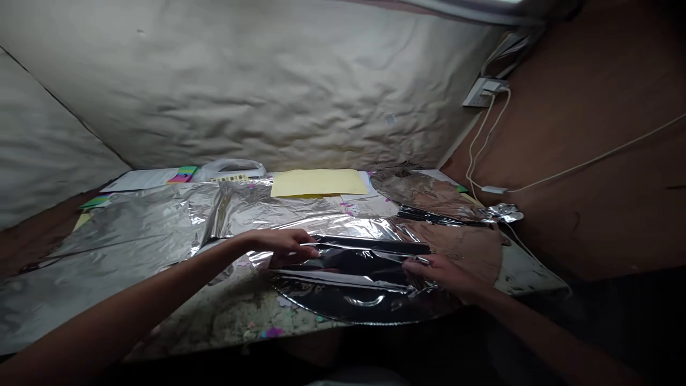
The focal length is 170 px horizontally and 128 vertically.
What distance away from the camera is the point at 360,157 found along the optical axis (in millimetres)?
668

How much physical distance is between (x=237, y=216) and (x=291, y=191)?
179mm

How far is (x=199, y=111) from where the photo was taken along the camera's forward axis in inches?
18.11

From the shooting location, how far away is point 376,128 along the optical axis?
56.7cm

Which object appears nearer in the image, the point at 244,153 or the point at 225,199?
the point at 225,199

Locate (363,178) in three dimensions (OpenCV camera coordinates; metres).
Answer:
(0.107, -0.072, 0.640)

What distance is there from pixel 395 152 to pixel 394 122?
0.507 ft

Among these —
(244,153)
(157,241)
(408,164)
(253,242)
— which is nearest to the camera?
(253,242)

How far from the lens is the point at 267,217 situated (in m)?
0.463

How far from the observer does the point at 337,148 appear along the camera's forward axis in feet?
1.990

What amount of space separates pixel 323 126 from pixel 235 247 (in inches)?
19.48

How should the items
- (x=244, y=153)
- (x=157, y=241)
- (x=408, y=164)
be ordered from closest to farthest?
(x=157, y=241) → (x=244, y=153) → (x=408, y=164)

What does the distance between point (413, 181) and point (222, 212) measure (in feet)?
2.315

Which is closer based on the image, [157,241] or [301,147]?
[157,241]

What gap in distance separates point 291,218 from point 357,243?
0.651 feet

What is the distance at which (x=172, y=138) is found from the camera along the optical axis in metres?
0.502

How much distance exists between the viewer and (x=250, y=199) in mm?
525

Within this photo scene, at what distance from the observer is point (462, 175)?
2.149 ft

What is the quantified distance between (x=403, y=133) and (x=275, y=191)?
51.7 centimetres

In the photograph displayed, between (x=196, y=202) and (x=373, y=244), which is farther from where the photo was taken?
(x=196, y=202)

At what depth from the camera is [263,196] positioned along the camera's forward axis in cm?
54.4

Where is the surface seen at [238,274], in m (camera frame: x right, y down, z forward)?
(-0.192, 0.214, 0.331)

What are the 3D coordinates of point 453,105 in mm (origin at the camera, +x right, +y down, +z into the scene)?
(379, -373, 539)
